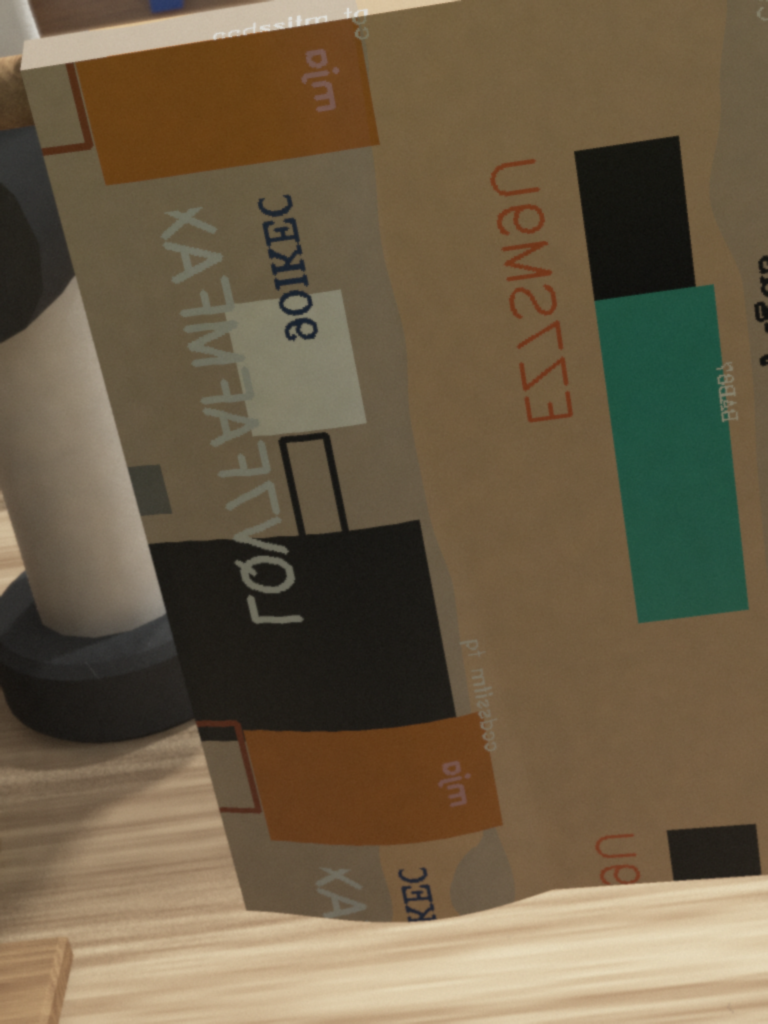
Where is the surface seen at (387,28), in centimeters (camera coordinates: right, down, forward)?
(0.1, -9.6, 43.0)

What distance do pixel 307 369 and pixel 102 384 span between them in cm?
28.0

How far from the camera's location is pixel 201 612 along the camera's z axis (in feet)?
1.65

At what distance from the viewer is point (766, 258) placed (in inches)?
17.72

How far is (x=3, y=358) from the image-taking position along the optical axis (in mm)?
720

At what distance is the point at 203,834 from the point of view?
2.380 feet

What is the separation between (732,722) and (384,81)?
0.17 meters

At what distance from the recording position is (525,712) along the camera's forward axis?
20.05 inches

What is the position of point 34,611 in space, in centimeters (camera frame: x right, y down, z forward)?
(-12.9, 3.7, 79.9)

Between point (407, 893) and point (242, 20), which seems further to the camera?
point (407, 893)

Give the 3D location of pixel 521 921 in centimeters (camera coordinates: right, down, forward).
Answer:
(4.2, 12.5, 66.2)

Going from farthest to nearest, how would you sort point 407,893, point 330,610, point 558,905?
1. point 558,905
2. point 407,893
3. point 330,610

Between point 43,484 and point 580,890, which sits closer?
point 580,890

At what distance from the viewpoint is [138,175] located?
1.467ft

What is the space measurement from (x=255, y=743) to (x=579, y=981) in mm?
168

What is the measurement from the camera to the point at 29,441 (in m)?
0.74

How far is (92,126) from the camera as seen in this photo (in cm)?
44.2

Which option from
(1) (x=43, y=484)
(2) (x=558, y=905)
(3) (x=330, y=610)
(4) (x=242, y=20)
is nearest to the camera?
(4) (x=242, y=20)

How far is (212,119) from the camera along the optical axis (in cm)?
44.1

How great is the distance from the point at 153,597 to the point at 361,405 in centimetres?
32.1

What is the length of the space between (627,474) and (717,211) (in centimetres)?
6.3

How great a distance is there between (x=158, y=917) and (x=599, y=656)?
249 mm

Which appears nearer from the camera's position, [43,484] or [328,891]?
[328,891]
